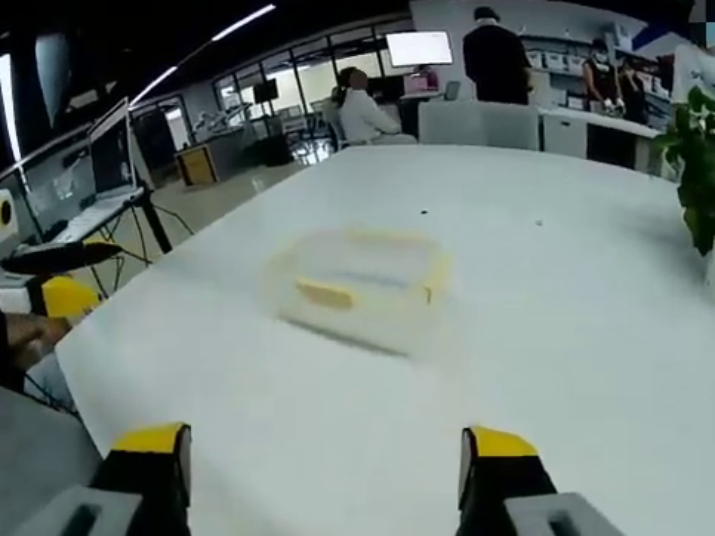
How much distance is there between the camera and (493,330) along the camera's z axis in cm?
29.4

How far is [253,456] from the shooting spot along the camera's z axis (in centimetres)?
21.3

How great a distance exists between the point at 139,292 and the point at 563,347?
2.150 ft

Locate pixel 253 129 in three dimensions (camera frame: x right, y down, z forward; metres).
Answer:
(-1.696, -2.374, 4.710)

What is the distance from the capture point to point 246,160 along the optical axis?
469.6 centimetres

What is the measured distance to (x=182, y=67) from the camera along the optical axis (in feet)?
14.569

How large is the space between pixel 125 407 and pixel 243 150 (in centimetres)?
508.6

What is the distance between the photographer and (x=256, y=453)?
0.215 metres

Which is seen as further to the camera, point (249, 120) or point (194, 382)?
point (249, 120)

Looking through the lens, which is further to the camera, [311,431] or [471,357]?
[471,357]

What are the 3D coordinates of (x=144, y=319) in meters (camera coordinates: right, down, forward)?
(-0.334, 0.079, 0.404)

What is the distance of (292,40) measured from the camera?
4618 mm

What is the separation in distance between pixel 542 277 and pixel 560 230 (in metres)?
0.153

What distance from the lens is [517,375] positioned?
9.59 inches

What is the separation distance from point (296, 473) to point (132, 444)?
16.7 cm

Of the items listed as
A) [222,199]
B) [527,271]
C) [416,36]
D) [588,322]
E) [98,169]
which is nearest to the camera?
[588,322]

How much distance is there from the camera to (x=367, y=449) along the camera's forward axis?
0.694 feet

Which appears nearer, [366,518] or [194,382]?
[366,518]

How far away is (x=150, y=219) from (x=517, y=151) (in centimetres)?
117.6

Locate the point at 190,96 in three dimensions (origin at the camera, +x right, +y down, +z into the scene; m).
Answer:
(-3.221, -3.496, 4.899)

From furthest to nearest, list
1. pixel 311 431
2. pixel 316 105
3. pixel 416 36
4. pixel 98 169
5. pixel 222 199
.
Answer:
pixel 316 105 → pixel 222 199 → pixel 416 36 → pixel 98 169 → pixel 311 431

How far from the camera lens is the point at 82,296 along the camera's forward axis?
6.53 inches

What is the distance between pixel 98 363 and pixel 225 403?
10.21 inches
